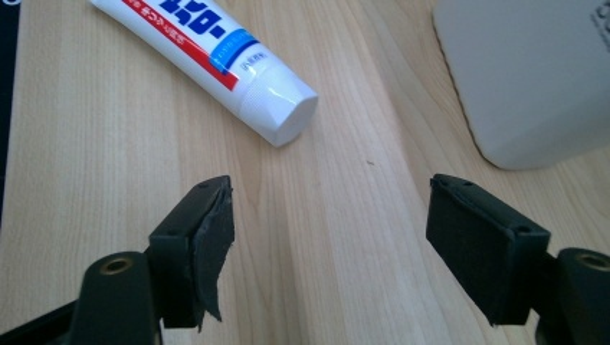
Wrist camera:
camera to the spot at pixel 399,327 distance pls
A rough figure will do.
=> 17 cm.
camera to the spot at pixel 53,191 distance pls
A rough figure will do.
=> 16 cm.
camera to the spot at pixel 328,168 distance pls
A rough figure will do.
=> 19 cm.
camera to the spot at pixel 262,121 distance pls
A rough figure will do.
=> 16 cm.
